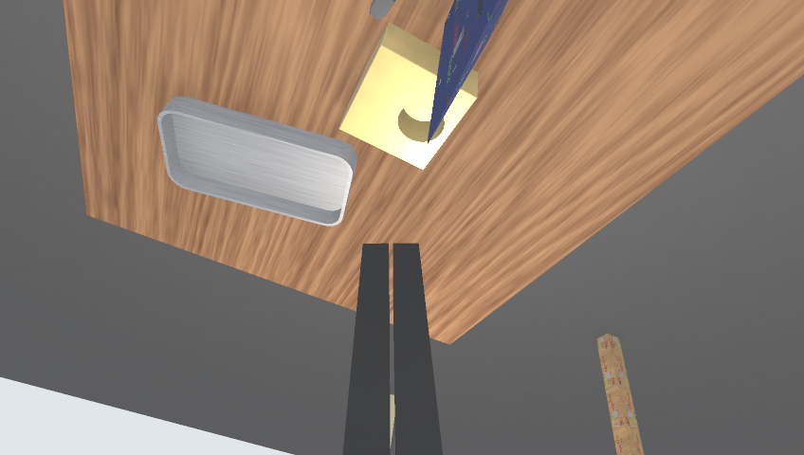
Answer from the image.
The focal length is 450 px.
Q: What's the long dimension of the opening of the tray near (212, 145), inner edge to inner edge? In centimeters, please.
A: 18.7
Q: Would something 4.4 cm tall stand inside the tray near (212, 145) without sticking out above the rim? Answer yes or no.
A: no
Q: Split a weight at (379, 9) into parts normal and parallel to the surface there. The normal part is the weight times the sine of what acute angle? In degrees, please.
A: 88
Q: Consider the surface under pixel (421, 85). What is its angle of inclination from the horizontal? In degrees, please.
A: 0
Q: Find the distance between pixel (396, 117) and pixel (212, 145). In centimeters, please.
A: 22.0
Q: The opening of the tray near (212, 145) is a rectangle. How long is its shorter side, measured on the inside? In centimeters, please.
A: 10.0
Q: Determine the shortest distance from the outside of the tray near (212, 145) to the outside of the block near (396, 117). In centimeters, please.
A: 4.3
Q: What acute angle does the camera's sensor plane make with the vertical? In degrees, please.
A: 42
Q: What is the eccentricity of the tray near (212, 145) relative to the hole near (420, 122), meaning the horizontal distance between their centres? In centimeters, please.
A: 19.3
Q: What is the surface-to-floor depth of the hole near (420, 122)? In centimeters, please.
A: 3.1
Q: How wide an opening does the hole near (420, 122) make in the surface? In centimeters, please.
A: 4.0
